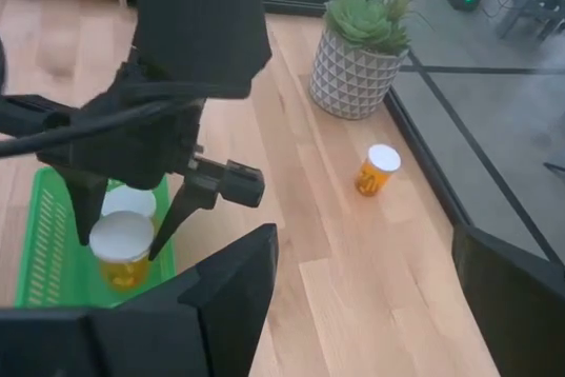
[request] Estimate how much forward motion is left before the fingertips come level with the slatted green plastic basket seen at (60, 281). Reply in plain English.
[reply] About 17.2 cm along the axis.
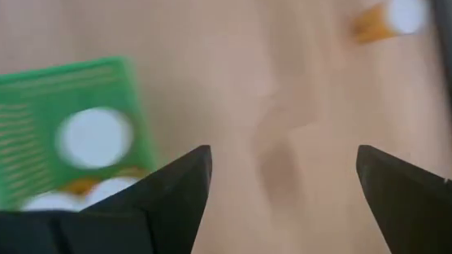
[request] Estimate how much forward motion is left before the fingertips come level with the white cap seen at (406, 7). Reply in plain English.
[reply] About 19.6 cm along the axis.
